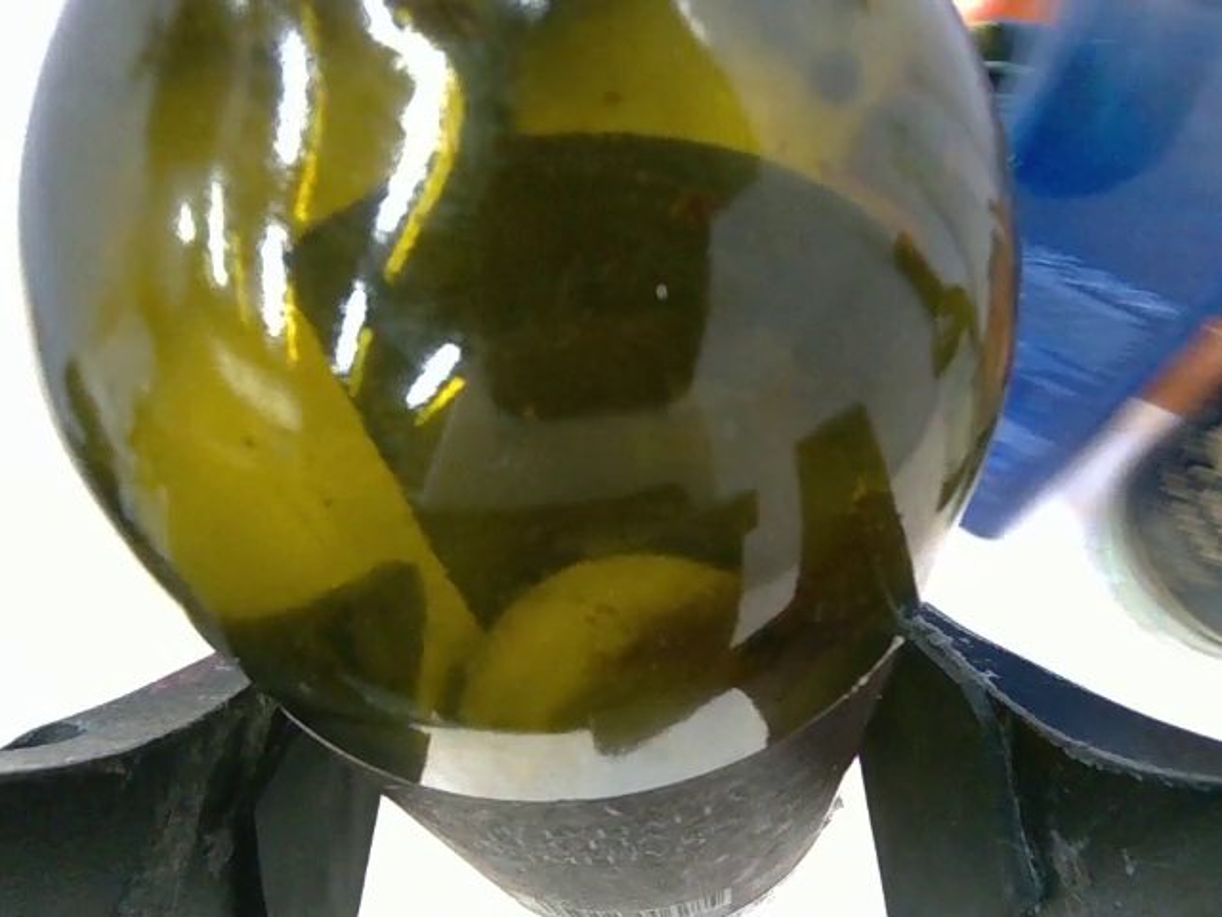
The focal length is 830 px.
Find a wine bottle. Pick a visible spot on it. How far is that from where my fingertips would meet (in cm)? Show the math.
Where the fingertips would meet: at (631, 578), depth ≈ 14.9 cm
Wine bottle: at (520, 277), depth ≈ 5.0 cm
Ahead = object depth - fingertip depth = 5.0 - 14.9 = -9.9 cm
Right of the fingertips ≈ -0.4 cm
Down from the fingertips ≈ -3.2 cm
Distance = √(ahead² + right² + down²) = √((-9.9)² + (-0.4)² + (-3.2)²) = 10.4 cm
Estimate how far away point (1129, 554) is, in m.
0.270
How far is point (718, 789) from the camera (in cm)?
8.2
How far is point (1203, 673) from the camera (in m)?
0.278
